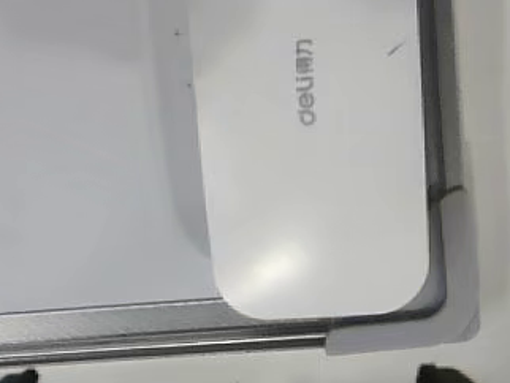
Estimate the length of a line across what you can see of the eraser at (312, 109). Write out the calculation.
True span ≈ 6.1 cm
Edge pixels: (197, 114), (421, 105)
Span in pixels = √((421 - 197)² + (114 - 105)²) = 224 px
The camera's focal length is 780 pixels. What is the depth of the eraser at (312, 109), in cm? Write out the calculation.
Distance from the camera = focal length · true span / span in pixels = 780 · 6.1 / 224 = 21.2 cm
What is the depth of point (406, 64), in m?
0.206
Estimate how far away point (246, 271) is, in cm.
22.4
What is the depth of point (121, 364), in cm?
27.4
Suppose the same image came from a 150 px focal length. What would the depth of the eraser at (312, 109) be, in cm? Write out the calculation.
Distance from the camera = focal length · true span / span in pixels = 150 · 6.1 / 224 = 4.1 cm
